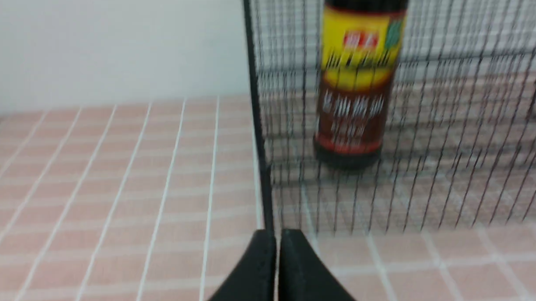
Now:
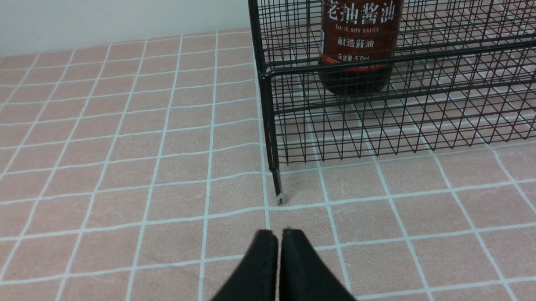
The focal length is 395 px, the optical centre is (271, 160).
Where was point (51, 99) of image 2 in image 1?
[55, 158]
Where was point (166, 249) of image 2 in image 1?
out of view
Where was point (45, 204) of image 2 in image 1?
[45, 265]
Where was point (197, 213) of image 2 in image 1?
[194, 275]
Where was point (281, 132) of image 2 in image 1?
[277, 199]
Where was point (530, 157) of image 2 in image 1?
[511, 234]
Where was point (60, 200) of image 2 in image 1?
[59, 262]
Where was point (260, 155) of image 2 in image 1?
[257, 222]
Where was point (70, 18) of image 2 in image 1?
[80, 81]
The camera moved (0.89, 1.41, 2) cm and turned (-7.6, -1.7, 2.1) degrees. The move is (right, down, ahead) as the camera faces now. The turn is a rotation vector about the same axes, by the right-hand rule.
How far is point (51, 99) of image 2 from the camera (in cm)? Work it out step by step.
Match in image 1: (55, 158)
Lens distortion: small
With the camera's turn undone = (55, 158) rotated by (7.6, 1.7, -2.1) degrees = (67, 113)
Parallax in x = 67 − 51 = 16 px
Pixels from centre = 67 − 271 = -204 px
Depth = (focal length × move right − pixels from centre × move ahead) ÷ parallax = (395 × 0.89 − (-204) × 2) ÷ 16 = (351.55 − (-408)) ÷ 16 = 759.55 ÷ 16 = 47.5 cm
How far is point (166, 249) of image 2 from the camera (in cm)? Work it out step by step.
Match in image 1: out of view, so can't triangulate
Depth ≈ 29.3 cm
